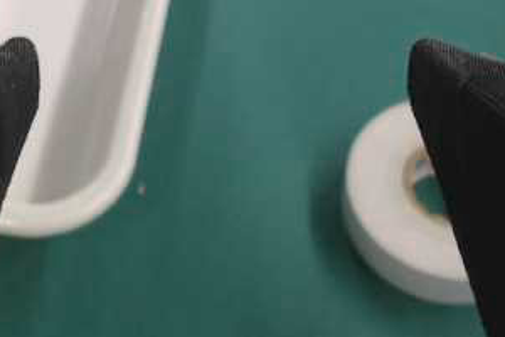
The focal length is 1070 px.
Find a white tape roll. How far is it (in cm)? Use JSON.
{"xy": [404, 240], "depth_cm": 36.3}
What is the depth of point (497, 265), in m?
0.133
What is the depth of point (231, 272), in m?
0.375
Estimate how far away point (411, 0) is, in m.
0.459
